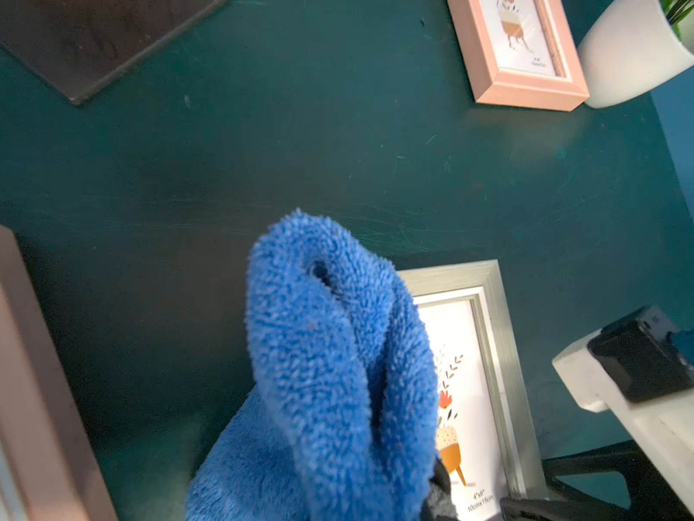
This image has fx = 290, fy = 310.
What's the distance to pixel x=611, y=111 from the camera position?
About 32.2 centimeters
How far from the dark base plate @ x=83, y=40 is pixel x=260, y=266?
About 19.3 centimeters
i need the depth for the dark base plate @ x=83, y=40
About 16.9 centimeters
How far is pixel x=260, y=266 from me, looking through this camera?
About 6.6 centimeters
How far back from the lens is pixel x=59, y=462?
About 12.5 centimeters
